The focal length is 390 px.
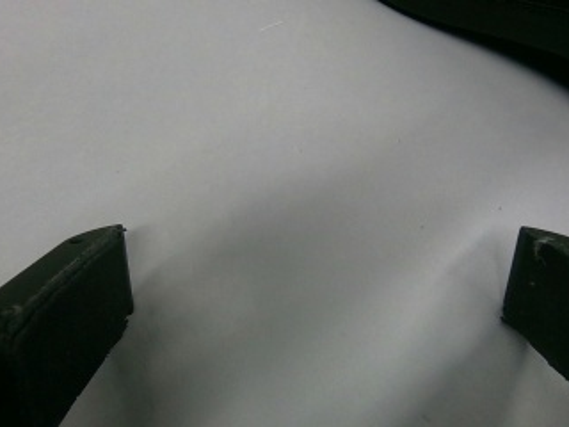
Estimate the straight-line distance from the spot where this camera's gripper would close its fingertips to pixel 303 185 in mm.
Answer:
17

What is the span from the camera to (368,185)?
0.389ft

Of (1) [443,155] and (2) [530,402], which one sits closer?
(2) [530,402]

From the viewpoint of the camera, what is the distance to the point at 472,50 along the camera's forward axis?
0.141 meters

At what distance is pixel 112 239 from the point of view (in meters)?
0.081

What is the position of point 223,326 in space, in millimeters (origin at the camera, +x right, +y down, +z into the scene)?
(-16, 30, 102)

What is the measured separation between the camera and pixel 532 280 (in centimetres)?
8.0

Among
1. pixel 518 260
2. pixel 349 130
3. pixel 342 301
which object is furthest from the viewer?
pixel 349 130

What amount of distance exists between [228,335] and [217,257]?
22mm

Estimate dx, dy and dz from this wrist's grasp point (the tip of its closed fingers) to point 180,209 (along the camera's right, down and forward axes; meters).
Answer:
(-0.040, -0.009, 0.002)

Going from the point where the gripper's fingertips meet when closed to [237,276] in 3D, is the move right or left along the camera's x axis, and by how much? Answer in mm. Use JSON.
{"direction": "left", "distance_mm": 22}

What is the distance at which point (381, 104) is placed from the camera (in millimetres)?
131

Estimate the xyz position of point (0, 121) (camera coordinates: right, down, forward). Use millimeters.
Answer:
(-96, -31, 129)

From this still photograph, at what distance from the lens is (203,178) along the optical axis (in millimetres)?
120

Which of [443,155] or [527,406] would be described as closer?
[527,406]

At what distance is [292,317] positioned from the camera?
10.3 cm

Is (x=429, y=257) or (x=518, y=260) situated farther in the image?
(x=429, y=257)

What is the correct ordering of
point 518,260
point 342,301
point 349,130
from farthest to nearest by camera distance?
point 349,130 > point 342,301 > point 518,260

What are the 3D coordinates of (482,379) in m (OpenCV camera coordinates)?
(0.050, 0.042, 0.096)

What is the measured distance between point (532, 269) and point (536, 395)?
0.029 metres

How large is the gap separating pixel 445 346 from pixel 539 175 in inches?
2.48

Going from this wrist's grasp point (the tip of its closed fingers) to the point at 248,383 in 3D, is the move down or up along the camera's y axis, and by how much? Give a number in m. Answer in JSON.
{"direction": "down", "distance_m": 0.035}

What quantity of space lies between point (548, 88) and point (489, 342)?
9.2 cm

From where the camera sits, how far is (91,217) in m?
0.114

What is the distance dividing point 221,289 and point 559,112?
12.5 centimetres

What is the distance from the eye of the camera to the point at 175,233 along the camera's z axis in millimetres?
112

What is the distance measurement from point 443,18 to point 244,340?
130 mm
